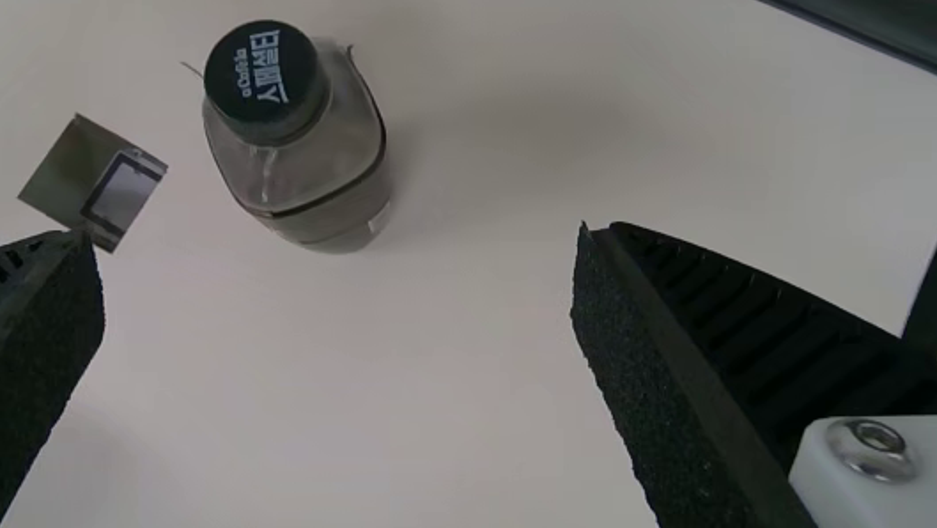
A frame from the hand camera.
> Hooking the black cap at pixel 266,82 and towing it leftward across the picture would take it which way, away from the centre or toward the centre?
Away from the centre.
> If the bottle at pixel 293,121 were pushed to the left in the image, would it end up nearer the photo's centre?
No.
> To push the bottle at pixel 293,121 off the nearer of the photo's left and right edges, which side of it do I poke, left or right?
Right.
